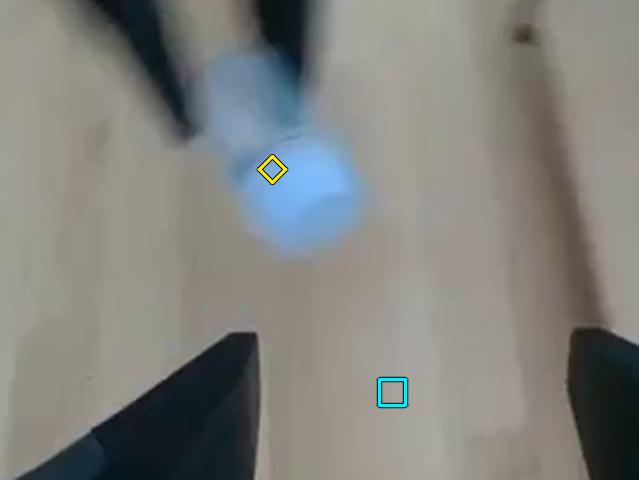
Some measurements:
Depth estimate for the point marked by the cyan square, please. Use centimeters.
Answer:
Around 41.5 centimeters.
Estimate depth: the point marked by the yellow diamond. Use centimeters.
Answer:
Estimated at 21.1 centimeters.
